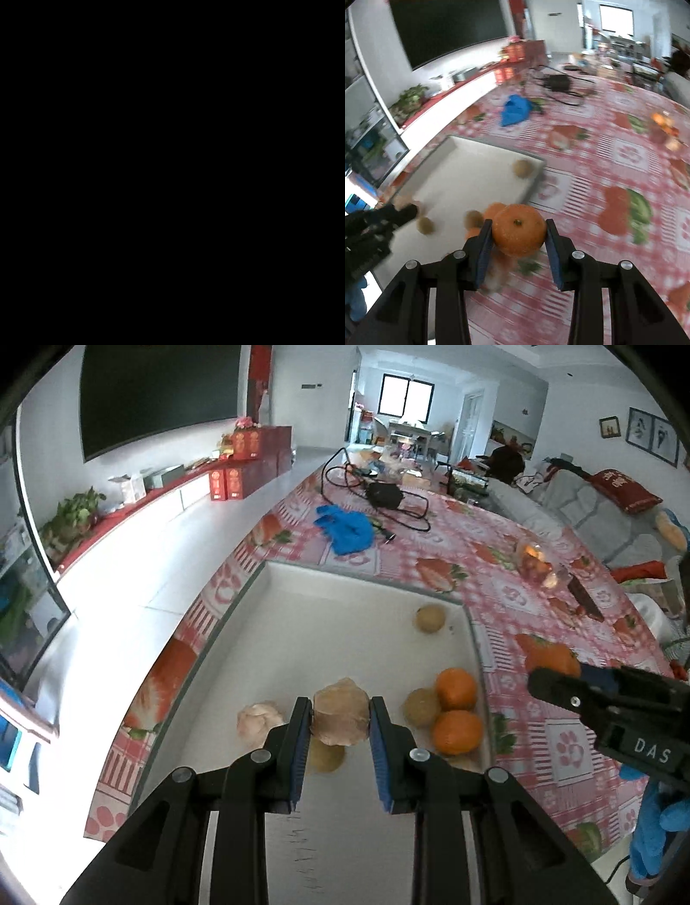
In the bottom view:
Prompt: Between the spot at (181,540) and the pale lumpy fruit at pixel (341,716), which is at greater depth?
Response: The spot at (181,540)

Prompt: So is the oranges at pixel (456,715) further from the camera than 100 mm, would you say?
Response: Yes

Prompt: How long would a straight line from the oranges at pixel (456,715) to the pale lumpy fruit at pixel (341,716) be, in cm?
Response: 9.8 cm

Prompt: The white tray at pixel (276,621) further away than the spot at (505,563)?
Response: No

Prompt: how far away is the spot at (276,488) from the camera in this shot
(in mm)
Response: 2091 mm

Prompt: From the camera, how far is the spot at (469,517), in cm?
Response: 54.1 cm

